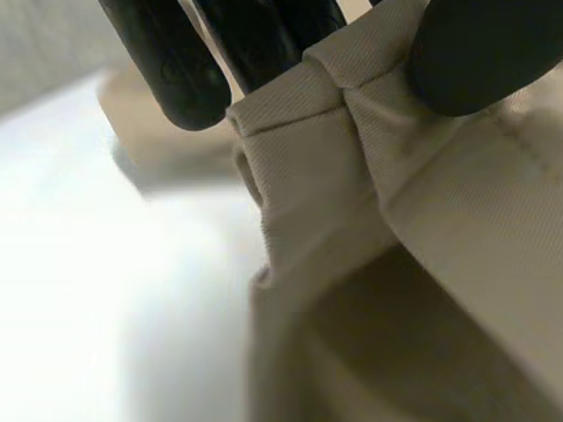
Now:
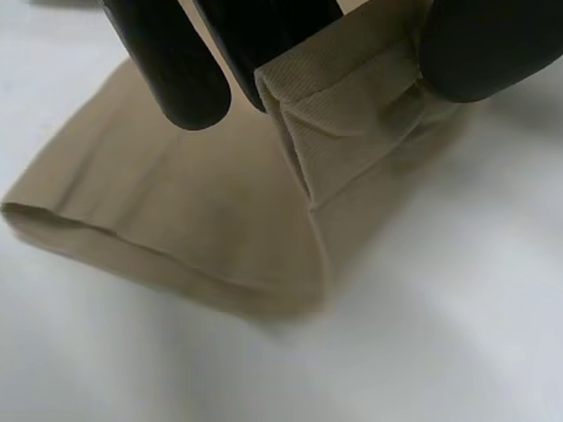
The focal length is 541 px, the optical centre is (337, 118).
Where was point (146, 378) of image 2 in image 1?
out of view
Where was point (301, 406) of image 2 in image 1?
out of view
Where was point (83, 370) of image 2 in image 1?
out of view
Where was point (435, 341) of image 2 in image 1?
out of view
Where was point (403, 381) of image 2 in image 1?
out of view
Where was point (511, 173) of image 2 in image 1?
out of view
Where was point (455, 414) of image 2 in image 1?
out of view
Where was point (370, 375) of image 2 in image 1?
out of view
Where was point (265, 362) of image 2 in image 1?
out of view
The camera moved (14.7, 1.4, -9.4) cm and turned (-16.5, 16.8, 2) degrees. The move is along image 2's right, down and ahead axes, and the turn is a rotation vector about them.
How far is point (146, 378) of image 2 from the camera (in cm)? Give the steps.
Match in image 1: out of view, so can't triangulate
Depth by eye ≈ 24.3 cm
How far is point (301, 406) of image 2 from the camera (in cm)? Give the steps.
Match in image 1: out of view, so can't triangulate
Depth by eye ≈ 22.6 cm
